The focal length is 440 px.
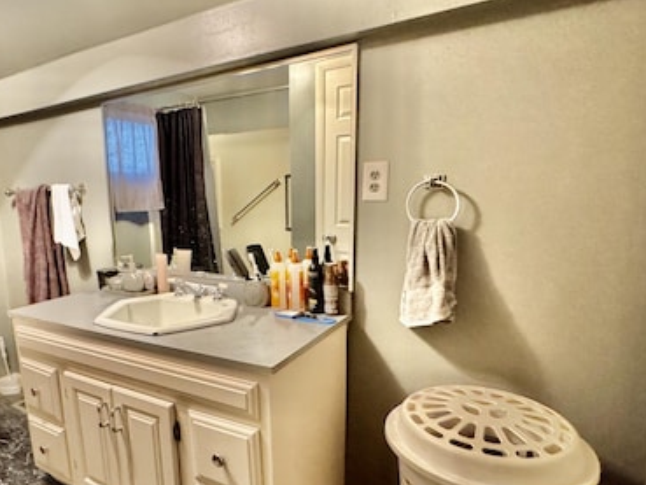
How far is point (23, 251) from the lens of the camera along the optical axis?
2.35m

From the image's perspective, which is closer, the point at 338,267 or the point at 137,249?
the point at 338,267

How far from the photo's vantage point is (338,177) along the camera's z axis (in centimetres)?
167

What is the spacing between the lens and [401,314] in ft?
5.00

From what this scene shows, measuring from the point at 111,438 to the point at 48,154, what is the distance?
1.72 metres

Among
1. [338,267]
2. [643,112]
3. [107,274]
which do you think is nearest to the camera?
[643,112]

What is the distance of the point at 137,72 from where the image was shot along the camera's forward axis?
1.84 metres

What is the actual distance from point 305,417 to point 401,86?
1114 mm

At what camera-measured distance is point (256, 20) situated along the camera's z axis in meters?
1.61

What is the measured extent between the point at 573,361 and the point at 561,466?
0.42 m

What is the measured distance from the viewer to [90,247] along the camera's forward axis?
2279 millimetres

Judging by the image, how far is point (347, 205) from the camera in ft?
5.44

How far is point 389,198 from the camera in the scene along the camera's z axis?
5.28 feet

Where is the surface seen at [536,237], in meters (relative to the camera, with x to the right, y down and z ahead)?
(0.60, 0.00, 1.46)

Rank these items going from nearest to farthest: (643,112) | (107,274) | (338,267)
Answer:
(643,112)
(338,267)
(107,274)

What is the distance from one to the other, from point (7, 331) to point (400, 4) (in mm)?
2887

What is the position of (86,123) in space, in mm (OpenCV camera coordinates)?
(-1258, -630, 2174)

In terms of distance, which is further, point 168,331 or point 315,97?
point 315,97

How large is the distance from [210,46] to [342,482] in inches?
69.8

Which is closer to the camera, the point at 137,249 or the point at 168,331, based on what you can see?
the point at 168,331

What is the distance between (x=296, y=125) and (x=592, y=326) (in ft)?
3.71

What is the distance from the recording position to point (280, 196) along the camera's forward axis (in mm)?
1764

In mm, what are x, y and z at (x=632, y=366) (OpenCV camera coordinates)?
(826, 355, 1400)
